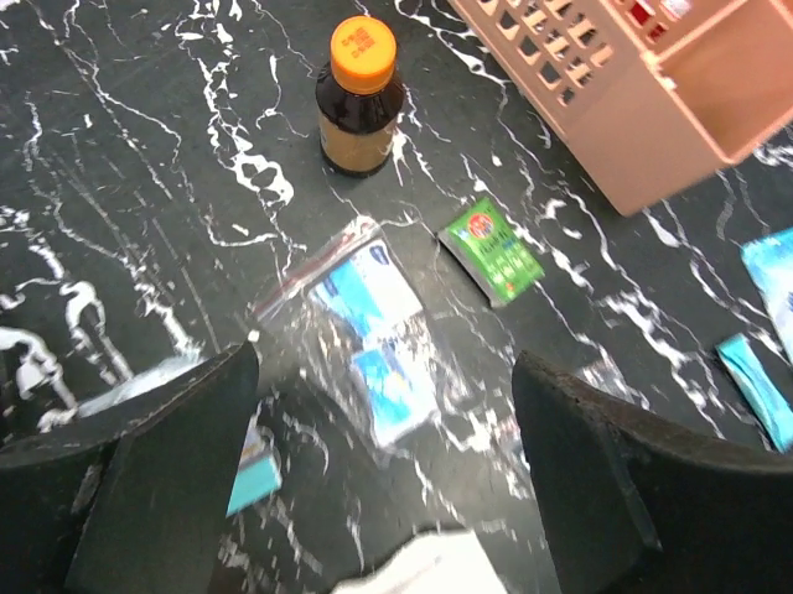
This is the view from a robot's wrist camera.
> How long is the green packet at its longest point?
roughly 5.7 cm
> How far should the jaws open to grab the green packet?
roughly 3.5 cm
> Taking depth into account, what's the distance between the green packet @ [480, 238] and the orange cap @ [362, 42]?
roughly 12.5 cm
